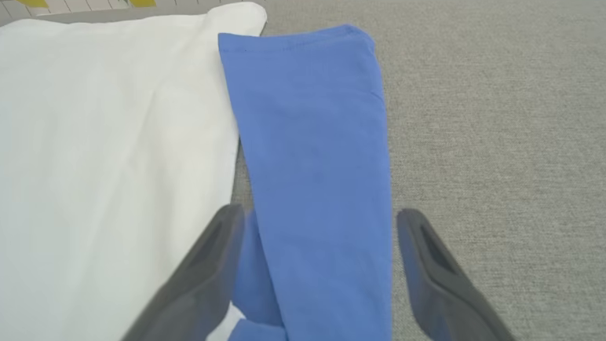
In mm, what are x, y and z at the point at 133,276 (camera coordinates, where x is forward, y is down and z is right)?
(171, 47, -75)

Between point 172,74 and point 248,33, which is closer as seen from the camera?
point 172,74

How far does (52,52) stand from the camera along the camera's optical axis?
0.304m

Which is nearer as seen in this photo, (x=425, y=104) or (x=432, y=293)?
(x=432, y=293)

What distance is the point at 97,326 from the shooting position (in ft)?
0.520

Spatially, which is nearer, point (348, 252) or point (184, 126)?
point (348, 252)

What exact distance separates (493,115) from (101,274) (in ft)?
0.739

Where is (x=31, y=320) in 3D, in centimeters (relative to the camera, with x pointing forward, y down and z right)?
(16.1, 6.4, -11.5)

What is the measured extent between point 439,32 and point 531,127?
117 millimetres

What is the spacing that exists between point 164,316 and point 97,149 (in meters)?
0.182

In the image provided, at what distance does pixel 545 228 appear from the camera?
0.179 m

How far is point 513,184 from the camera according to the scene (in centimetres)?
19.6

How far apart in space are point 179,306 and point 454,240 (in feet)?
0.453

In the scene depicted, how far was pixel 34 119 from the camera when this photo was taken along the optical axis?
24.6 cm

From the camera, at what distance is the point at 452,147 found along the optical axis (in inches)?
8.41

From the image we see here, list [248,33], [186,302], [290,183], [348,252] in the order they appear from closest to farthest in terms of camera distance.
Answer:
[186,302] < [348,252] < [290,183] < [248,33]

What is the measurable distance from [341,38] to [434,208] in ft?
0.477

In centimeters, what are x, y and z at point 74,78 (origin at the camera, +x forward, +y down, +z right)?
(27.4, -6.4, -16.0)

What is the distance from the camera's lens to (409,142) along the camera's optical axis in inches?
8.54

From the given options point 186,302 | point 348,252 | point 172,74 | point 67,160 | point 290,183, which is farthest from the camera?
point 172,74

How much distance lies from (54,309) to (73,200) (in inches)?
2.28

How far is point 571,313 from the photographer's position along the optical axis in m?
0.153

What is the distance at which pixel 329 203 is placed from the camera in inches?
7.03
